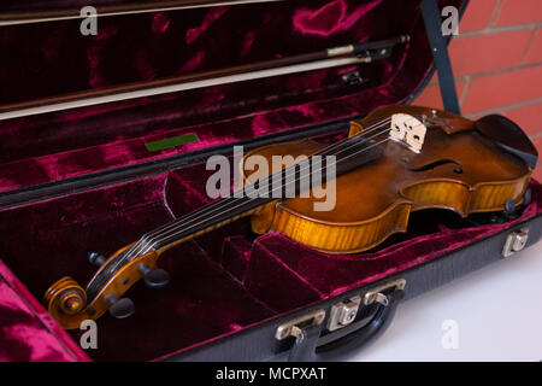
Input: If I'm looking through this camera, how far away is the case latch located at (299, 325)? No need to be exact.
Output: approximately 75cm
Input: Say the depth of the violin bridge located at (407, 132). No need to be exact.
Output: approximately 91cm
Input: What's the straight distance from the violin located at (363, 203) over to the case latch located at (299, 325)? No need to be exact.
Output: approximately 13cm
Input: Which is closer to where the photo was taken from, the spot at (146, 142) or the spot at (389, 91)?
Output: the spot at (146, 142)
Input: I wonder if the spot at (130, 332) is further away from the camera than the spot at (418, 163). (Y/N)
Output: N
Input: What depth would a depth sensor at the camera report for the violin located at (363, 203)? No need to be exact.
Output: approximately 83cm
